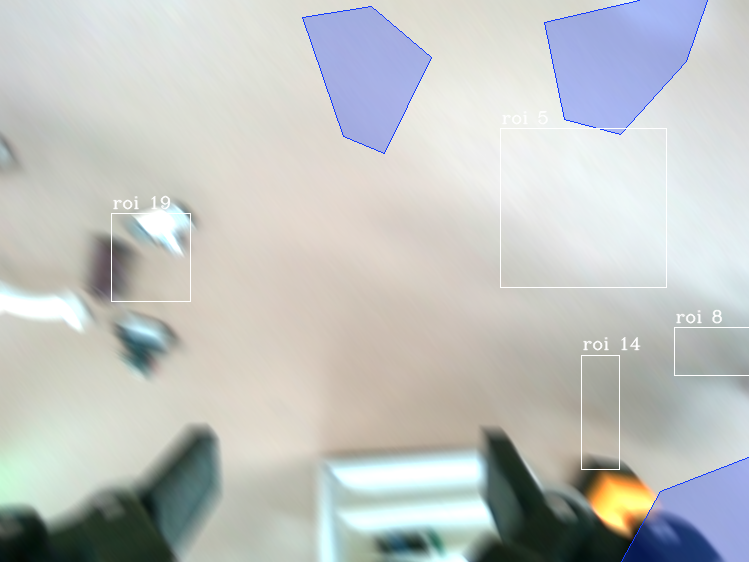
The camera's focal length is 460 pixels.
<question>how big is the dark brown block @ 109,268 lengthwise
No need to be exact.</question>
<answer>About 7cm</answer>
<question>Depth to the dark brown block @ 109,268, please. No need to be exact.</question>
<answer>About 46cm</answer>
